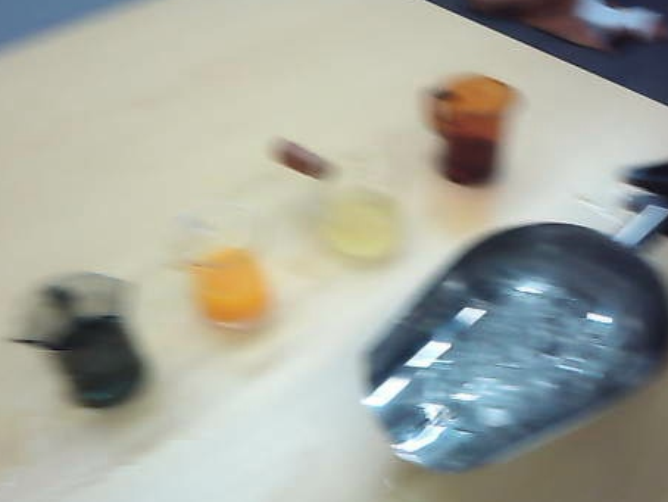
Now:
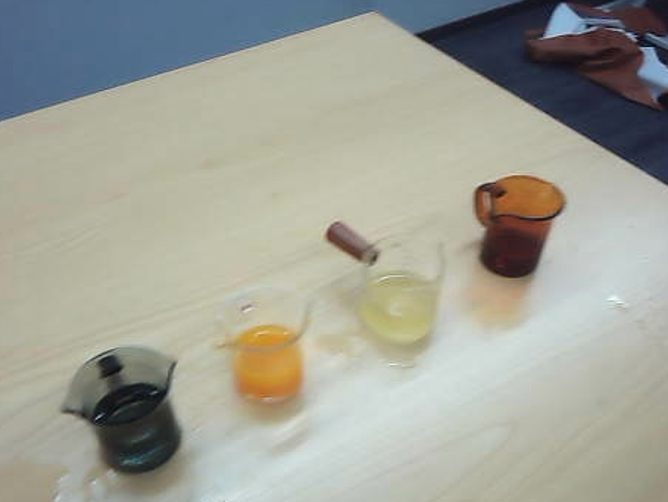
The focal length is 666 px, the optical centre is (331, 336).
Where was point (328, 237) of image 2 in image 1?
[283, 159]
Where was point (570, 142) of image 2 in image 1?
[523, 55]
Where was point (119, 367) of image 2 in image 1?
[73, 298]
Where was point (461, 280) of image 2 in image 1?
[425, 194]
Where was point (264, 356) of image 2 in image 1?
[226, 277]
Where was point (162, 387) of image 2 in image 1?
[123, 316]
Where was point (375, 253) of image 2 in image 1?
[333, 172]
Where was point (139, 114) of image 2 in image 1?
[75, 62]
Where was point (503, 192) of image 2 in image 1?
[460, 98]
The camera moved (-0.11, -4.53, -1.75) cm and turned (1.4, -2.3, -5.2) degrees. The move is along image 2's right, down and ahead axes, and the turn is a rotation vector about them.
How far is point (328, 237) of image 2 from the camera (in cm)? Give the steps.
In image 1: (283, 159)
Lens distortion: small
Without the rotation = (283, 159) rotated by (-1.4, 2.3, 5.2) degrees = (325, 174)
Parallax in y = 174 − 237 = -63 px
Pixels from centre = 174 − 336 = -162 px
Depth = (focal length × move down − pixels from centre × move ahead) / parallax = (666 × (-4.53) − (-162) × (-1.75)) / (-63) = (-3016.98 − 283.5) / (-63) = -3300.48 / (-63) = 52.4 cm
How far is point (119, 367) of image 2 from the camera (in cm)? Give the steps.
In image 1: (73, 298)
Lens distortion: small
Without the rotation = (73, 298) rotated by (-1.4, 2.3, 5.2) degrees = (107, 293)
Parallax in y = 293 − 367 = -74 px
Pixels from centre = 293 − 336 = -43 px
Depth = (focal length × move down − pixels from centre × move ahead) / parallax = (666 × (-4.53) − (-43) × (-1.75)) / (-74) = (-3016.98 − 75.25) / (-74) = -3092.23 / (-74) = 41.8 cm
